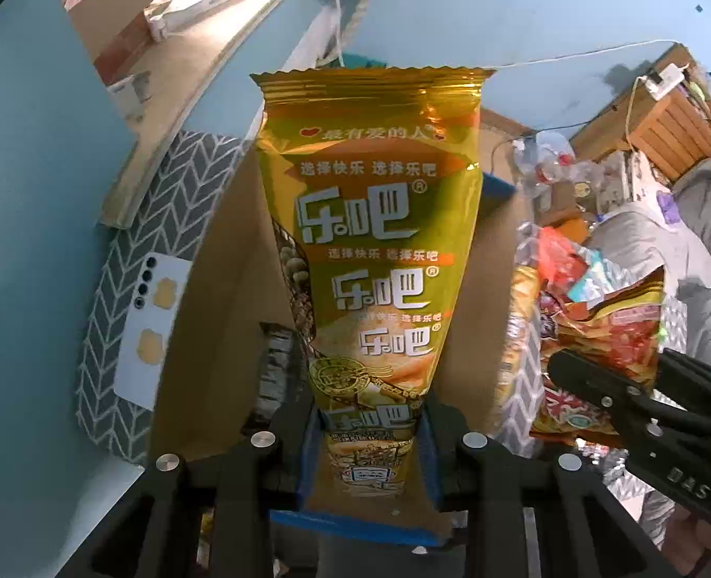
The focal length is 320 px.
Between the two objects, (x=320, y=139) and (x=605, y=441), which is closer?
(x=320, y=139)

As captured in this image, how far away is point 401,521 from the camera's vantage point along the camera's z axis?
208mm

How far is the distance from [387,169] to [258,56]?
678mm

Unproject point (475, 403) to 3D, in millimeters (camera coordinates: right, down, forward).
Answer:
(92, 88, 224)

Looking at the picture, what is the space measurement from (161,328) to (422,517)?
0.304 m

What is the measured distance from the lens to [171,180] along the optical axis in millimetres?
320

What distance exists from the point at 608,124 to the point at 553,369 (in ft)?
4.756

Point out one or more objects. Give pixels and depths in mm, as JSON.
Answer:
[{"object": "tall gold snack bag", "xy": [368, 236], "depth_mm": 60}, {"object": "open cardboard box", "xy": [221, 320], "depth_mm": 284}, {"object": "wooden ledge", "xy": [184, 73], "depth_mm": 317}, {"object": "white phone", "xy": [153, 331], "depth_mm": 282}]

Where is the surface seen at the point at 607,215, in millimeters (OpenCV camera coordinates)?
(952, -284, 924)

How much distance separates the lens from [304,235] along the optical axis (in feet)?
0.201

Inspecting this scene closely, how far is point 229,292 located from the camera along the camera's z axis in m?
0.289

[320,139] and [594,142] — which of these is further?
[594,142]

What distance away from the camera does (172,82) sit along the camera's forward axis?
31.1cm

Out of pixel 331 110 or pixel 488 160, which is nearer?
pixel 331 110

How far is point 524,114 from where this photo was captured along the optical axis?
46.51 inches

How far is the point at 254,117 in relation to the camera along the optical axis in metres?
0.643

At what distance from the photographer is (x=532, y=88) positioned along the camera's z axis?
1.024 m

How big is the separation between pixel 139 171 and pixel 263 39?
1.413 ft
